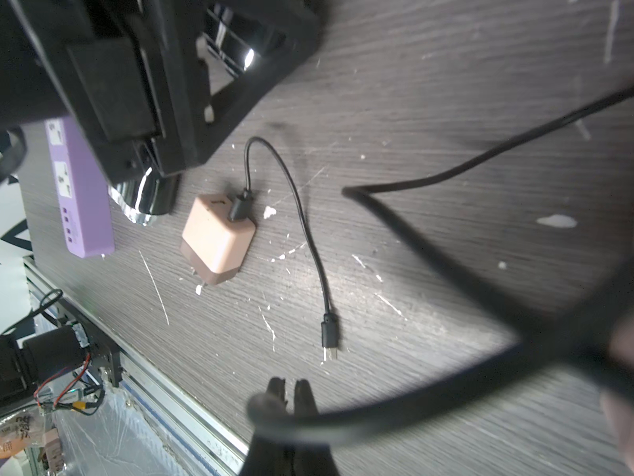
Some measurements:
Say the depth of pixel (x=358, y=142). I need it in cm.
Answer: Around 13.6 cm.
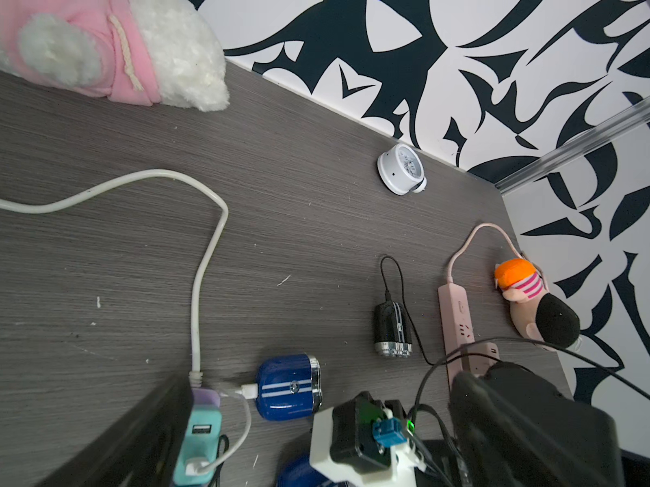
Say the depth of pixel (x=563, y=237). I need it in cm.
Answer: Around 70.7 cm.
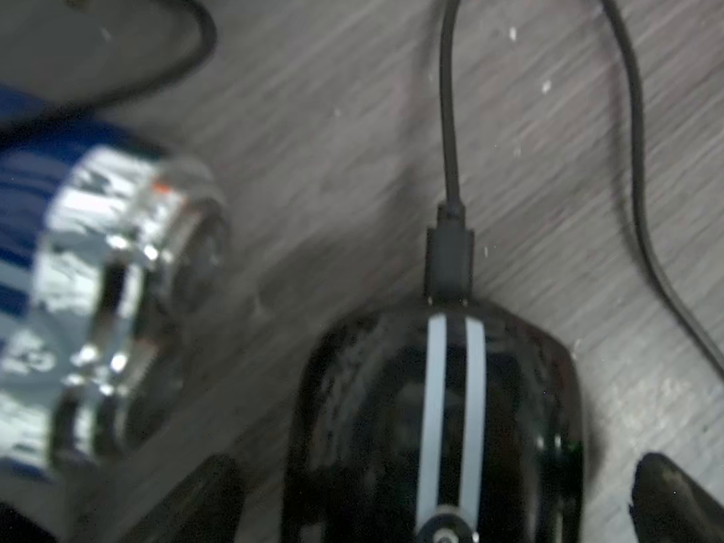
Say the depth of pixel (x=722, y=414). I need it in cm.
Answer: Around 10.0 cm.
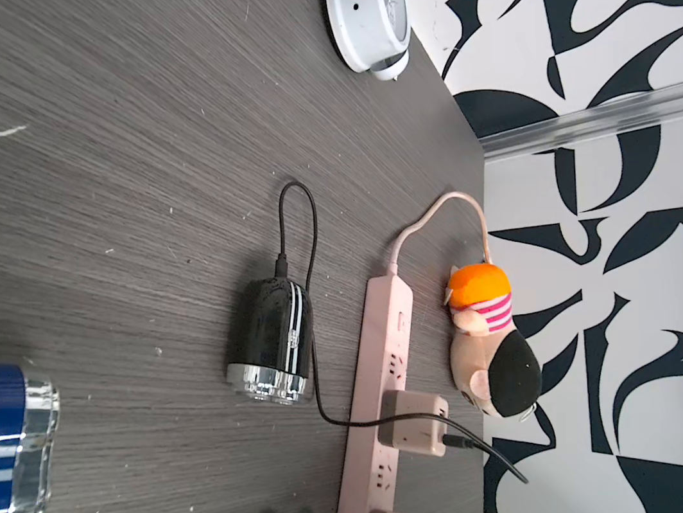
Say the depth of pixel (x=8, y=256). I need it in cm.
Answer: Around 15.5 cm.
